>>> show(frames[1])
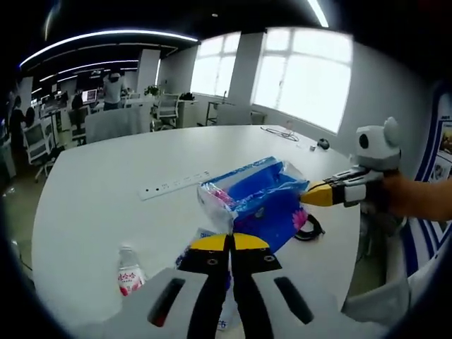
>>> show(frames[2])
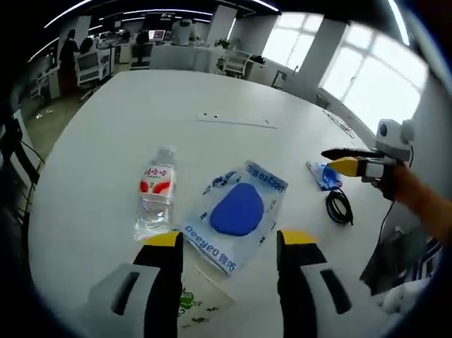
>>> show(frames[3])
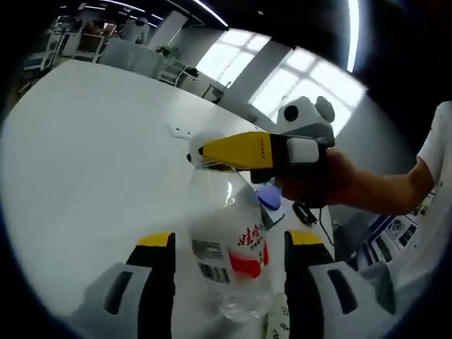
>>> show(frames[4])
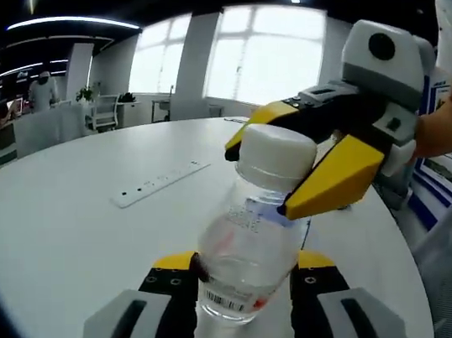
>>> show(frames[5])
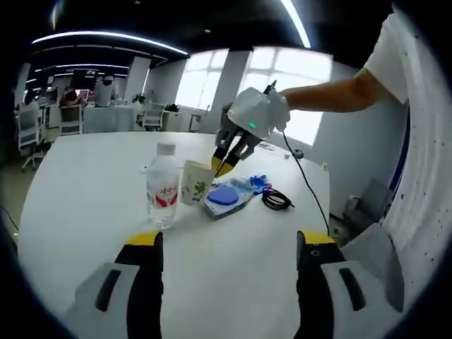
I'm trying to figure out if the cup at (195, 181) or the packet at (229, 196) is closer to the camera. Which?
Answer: The cup
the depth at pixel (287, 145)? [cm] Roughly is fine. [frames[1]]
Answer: About 114 centimeters
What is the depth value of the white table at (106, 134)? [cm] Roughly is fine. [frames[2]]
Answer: About 26 centimeters
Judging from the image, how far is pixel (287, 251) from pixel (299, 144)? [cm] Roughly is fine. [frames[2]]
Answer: About 48 centimeters
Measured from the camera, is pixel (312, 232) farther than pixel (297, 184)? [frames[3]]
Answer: Yes
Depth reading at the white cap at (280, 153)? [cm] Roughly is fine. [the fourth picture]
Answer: About 6 centimeters
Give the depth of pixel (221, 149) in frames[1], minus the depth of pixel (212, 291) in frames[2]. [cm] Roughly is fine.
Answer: 63 centimeters
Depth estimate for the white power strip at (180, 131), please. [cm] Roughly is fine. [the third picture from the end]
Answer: About 36 centimeters
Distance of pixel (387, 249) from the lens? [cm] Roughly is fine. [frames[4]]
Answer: About 21 centimeters
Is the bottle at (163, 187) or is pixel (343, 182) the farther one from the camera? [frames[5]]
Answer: Pixel (343, 182)
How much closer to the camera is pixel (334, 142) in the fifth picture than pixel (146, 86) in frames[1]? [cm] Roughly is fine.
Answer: 237 centimeters
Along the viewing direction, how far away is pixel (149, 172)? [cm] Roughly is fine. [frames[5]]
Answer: About 23 centimeters
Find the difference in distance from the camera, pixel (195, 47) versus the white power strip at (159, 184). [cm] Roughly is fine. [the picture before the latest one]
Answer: About 221 centimeters
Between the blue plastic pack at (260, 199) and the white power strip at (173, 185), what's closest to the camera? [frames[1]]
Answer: The blue plastic pack
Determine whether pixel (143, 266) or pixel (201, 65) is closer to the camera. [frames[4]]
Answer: Pixel (143, 266)
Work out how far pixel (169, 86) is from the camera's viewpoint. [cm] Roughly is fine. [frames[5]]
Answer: About 439 centimeters
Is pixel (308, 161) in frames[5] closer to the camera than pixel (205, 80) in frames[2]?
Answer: No
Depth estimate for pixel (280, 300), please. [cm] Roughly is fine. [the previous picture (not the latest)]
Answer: About 15 centimeters
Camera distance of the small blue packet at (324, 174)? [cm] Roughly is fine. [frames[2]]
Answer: About 39 centimeters
